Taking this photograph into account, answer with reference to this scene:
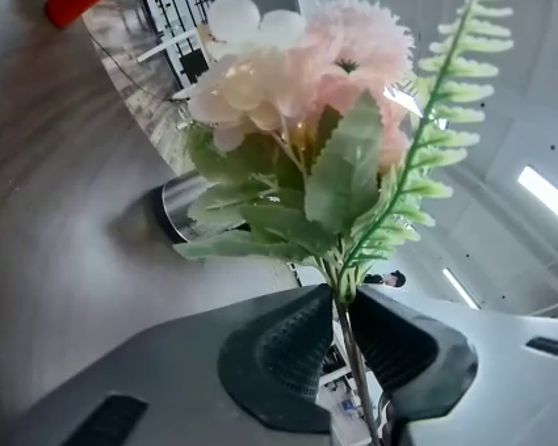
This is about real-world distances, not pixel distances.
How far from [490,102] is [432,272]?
12.876ft

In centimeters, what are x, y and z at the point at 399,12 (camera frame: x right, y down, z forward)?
(151.9, -307.1, 153.0)

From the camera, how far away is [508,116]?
1.00 m

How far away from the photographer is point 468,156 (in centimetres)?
182.0

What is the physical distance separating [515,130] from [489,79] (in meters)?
0.69

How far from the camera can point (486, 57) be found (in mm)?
891

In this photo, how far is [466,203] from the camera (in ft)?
7.09

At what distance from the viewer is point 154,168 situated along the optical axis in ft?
1.38

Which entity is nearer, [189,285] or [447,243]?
[189,285]

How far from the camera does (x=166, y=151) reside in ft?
5.80

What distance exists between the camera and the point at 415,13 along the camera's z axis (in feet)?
4.40

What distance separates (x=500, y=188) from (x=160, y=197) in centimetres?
321.6

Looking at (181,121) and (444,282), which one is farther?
(444,282)

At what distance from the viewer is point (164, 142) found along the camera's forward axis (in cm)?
178.6

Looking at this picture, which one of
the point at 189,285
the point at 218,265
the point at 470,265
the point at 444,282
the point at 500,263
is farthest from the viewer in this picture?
the point at 444,282

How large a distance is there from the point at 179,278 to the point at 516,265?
3.69 m

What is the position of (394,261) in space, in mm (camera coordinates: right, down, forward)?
(2737, 1040, 4300)

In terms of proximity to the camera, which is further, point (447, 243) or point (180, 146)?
point (447, 243)

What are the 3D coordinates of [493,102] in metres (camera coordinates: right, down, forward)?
(2.340, -1.327, 1.120)

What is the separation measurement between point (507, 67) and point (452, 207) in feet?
7.70

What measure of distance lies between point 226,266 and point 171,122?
211.3cm

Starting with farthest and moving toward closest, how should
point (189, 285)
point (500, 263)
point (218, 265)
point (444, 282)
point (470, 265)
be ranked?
point (444, 282) → point (470, 265) → point (500, 263) → point (218, 265) → point (189, 285)

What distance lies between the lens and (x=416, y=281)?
3.82 meters
